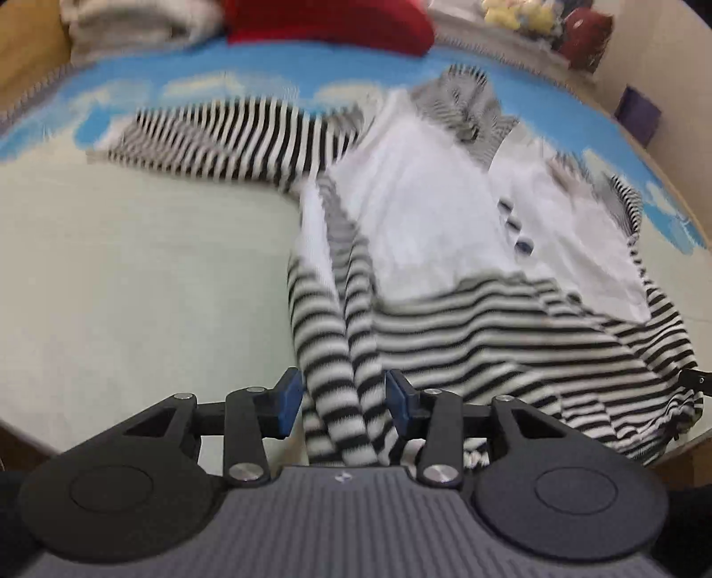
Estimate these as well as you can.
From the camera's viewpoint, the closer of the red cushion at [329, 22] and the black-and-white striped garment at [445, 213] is the black-and-white striped garment.
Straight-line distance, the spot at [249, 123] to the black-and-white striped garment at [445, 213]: 28.2 centimetres.
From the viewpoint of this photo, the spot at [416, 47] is 73.3 centimetres away.
